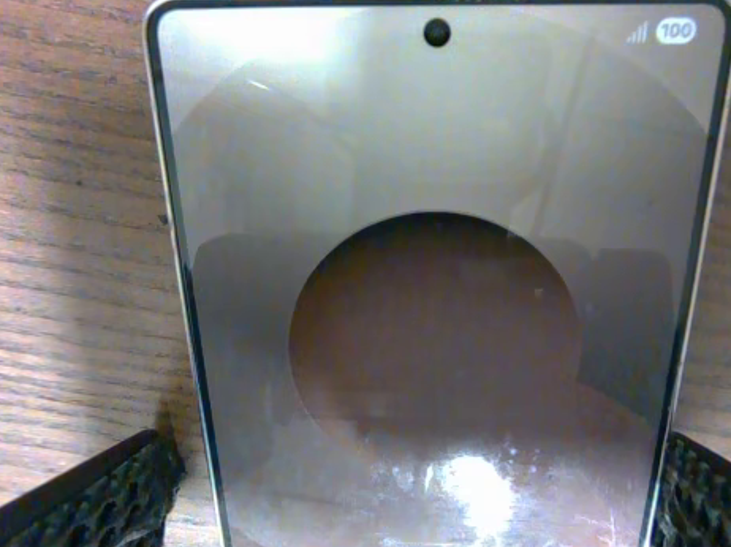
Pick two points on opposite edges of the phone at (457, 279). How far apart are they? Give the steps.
Real size ≈ 8.6 cm
Edge pixels: (179, 279), (696, 279)
Size in the image = 696 − 179 = 517 px
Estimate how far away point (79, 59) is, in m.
0.075
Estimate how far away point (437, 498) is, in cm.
9.6
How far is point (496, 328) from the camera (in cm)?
8.6
